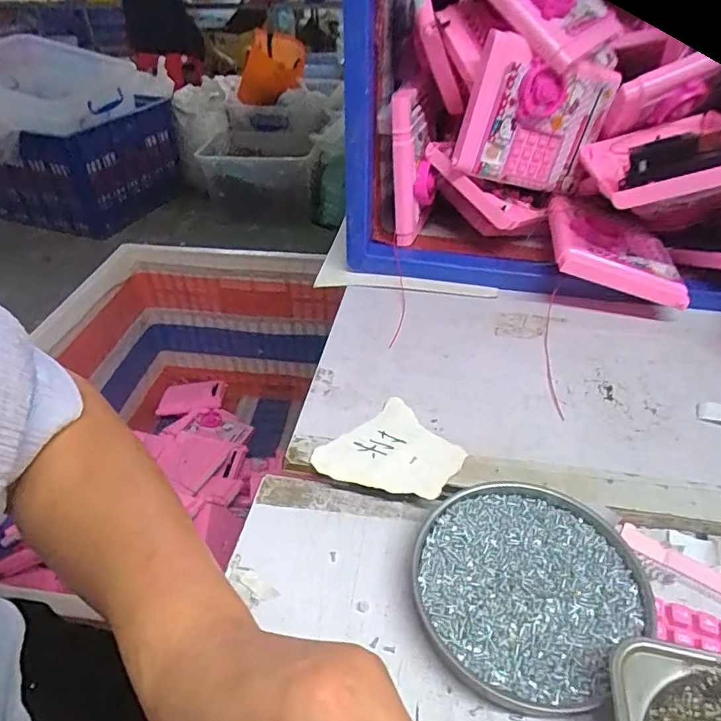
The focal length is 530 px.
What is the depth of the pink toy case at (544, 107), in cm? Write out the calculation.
Edge pixels: (521, 36), (470, 175)
Actual size ~ 15.7 cm
Apparent size = sqrt((521 - 470)**2 + (175 - 36)**2) = 148 px
Distance from the camera = focal length * actual size / apparent size = 530 * 15.7 / 148 = 56.2 cm
